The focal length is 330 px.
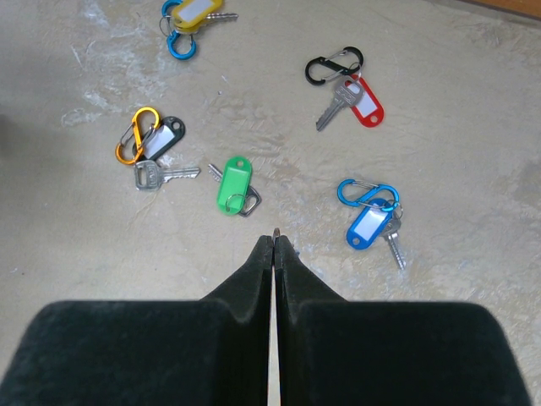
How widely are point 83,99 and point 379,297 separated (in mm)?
298

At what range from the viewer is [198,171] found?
275 mm

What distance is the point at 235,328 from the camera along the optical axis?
43 millimetres

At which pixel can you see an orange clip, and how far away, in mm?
(135, 135), 268 mm

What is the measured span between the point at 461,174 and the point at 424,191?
1.42 inches

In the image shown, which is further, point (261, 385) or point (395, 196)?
point (395, 196)

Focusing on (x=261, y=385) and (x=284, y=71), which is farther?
(x=284, y=71)

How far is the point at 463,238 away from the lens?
285 millimetres

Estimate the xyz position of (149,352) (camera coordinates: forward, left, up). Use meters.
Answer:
(0.031, 0.012, -0.014)

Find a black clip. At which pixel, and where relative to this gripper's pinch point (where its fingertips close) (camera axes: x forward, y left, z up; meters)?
[331,66], offset (0.128, -0.048, 0.134)

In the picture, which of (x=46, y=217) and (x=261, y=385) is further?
(x=46, y=217)

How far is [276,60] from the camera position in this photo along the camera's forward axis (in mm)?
280

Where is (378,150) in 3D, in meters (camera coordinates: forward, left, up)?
(0.283, -0.087, 0.048)

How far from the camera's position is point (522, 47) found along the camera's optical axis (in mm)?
290

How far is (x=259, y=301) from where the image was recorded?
77mm

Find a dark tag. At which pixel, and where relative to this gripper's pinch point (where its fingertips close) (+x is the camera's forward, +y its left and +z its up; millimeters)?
(159,141), offset (123, 95, 70)

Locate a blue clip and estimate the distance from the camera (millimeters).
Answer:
[359,191], 282 millimeters

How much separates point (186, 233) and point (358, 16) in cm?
23.6

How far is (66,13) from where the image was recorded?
0.897 feet

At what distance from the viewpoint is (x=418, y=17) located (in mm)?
286

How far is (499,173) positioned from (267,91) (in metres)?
0.214
